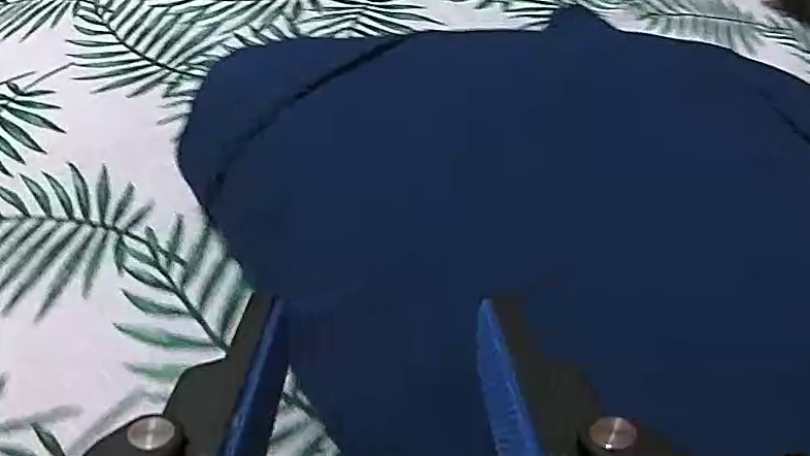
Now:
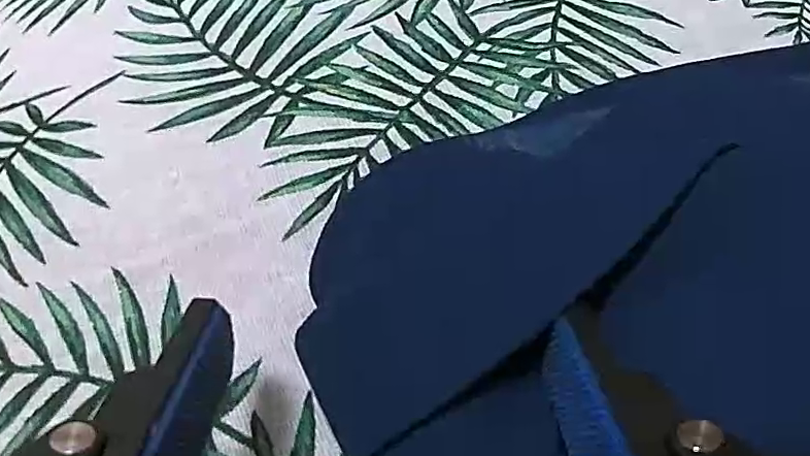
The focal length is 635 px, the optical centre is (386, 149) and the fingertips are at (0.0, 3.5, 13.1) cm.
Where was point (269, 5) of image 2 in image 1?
[168, 22]
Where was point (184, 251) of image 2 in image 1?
[114, 152]
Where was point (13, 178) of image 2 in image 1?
[1, 123]
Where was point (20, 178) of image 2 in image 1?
[5, 122]
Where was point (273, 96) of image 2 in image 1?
[169, 73]
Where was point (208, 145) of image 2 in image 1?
[128, 99]
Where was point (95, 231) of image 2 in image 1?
[58, 145]
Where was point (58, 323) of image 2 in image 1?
[33, 193]
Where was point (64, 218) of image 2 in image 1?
[37, 140]
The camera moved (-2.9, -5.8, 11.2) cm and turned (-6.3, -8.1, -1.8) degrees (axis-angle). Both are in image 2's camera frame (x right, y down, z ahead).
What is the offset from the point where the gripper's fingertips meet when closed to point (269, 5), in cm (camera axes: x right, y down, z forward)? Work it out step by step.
In image 1: (168, 22)
Lens distortion: too large to triangulate
Estimated depth ≈ 23.1 cm
Right of the camera ≈ -4.4 cm
Down from the camera ≈ -5.4 cm
Offset = (right, down, depth) - fingertips = (-4.4, -5.4, 23.1) - (0.0, 3.5, 13.1) = (-4.4, -8.9, 10.0) cm
Between the fingers? no
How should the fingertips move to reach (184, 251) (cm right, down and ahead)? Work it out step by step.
In image 1: (114, 152)
Lens distortion: large, but it mostly cancels out here
Corrected for the turn = (114, 152) rotated by (6.3, 8.1, 1.8) degrees = (215, 77)
Disparity in y = 77 - 251 = -174 px
Pixels from centre = 77 - 149 = -72 px
Depth = (focal length * move down - pixels from centre * move ahead) / disparity = (635 * (-5.8) - (-72) * 11.2) / (-174) = (-3683 - (-806.4)) / (-174) = -2876.6 / (-174) = 16.5 cm
Right of the camera ≈ -5.5 cm
Down from the camera ≈ 2.8 cm
Offset = (right, down, depth) - fingertips = (-5.5, 2.8, 16.5) - (0.0, 3.5, 13.1) = (-5.5, -0.7, 3.4) cm
Between the fingers? no
